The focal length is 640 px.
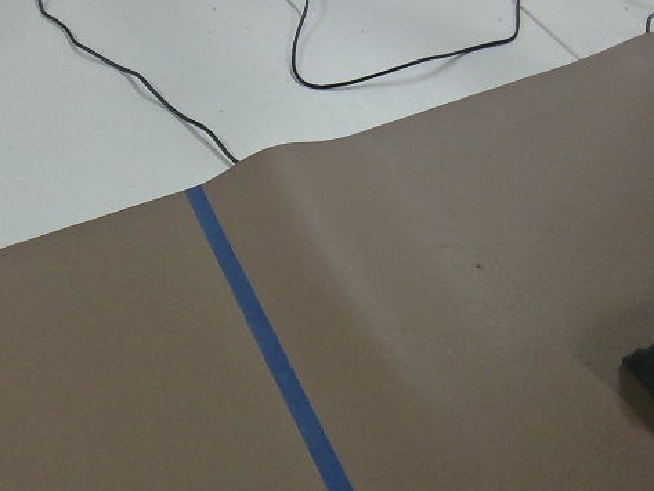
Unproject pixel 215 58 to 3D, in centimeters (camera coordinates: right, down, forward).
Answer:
(-10.6, -17.7, 61.3)

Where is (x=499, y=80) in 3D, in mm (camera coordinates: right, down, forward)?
(159, -152, 612)

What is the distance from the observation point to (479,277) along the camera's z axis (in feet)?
1.128

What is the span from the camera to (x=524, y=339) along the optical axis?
32.2 centimetres

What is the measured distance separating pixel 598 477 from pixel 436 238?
14.2 centimetres

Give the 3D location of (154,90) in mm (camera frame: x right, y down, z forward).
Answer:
(-157, -141, 583)

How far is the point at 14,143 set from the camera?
536mm

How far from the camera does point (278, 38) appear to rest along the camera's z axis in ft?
2.086

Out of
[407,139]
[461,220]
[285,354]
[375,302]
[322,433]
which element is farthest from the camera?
[407,139]

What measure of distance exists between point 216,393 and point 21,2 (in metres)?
0.548

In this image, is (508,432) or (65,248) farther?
(65,248)

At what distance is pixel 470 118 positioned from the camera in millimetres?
416

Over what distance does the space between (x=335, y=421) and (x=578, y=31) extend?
53.1 centimetres

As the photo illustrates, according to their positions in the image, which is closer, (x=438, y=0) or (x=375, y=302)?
(x=375, y=302)

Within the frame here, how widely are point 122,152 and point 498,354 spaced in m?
0.361

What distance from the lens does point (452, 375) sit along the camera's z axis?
30.8 centimetres

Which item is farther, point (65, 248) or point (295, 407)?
point (65, 248)

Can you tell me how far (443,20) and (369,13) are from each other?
0.074 m

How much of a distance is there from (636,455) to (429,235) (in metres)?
0.146

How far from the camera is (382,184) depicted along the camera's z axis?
380 mm

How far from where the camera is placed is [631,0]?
2.276ft

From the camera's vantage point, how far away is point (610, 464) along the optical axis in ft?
0.939

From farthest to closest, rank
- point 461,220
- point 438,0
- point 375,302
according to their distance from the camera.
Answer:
point 438,0, point 461,220, point 375,302
